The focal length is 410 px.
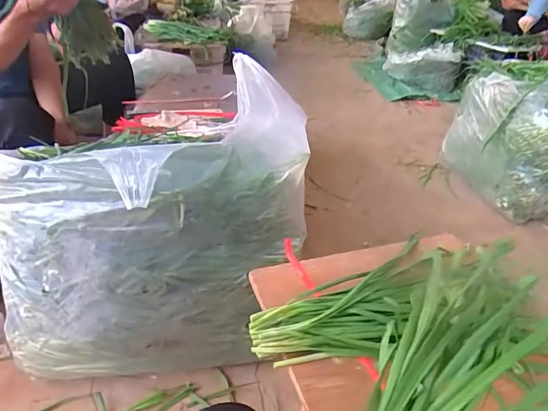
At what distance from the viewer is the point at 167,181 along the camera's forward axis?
0.711m

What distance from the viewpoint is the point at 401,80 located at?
8.910 feet

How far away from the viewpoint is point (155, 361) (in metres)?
0.837

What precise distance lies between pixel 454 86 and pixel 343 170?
50.62 inches

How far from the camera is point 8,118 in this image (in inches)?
39.65

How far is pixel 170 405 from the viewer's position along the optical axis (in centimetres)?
86.0

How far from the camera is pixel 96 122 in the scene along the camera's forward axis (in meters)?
1.719

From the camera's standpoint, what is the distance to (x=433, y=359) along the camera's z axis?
38.1 centimetres

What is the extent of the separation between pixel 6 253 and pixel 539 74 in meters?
1.654

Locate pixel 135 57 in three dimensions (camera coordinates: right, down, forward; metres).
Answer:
(-0.577, -0.618, 1.694)

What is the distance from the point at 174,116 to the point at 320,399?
816 millimetres

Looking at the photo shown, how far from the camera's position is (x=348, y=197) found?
168.0cm

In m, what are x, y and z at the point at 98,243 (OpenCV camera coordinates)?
(-0.317, 0.068, 0.729)

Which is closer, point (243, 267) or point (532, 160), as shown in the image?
point (243, 267)

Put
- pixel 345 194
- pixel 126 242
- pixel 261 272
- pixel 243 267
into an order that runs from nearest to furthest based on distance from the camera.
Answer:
pixel 261 272
pixel 126 242
pixel 243 267
pixel 345 194

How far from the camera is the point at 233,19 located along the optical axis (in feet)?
8.481

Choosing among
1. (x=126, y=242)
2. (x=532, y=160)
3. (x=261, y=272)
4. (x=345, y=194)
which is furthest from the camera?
(x=345, y=194)

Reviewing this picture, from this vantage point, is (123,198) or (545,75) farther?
(545,75)

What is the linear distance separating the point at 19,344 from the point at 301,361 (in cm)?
59.9

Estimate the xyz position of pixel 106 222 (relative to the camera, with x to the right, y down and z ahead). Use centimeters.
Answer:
(-29.6, 2.9, 71.4)

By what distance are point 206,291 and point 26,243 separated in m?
0.343

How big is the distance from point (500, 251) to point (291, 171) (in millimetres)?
417

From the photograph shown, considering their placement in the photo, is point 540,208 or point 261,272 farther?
point 540,208
